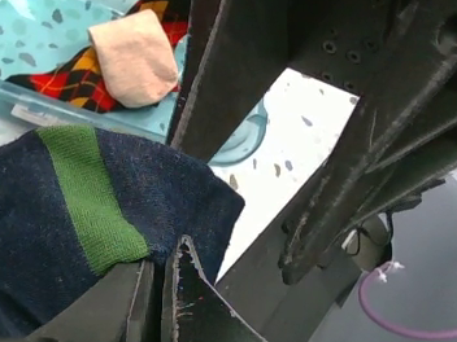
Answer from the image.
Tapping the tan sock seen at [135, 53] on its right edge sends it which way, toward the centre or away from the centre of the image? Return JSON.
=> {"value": "away from the centre"}
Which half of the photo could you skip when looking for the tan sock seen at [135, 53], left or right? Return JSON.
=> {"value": "right"}
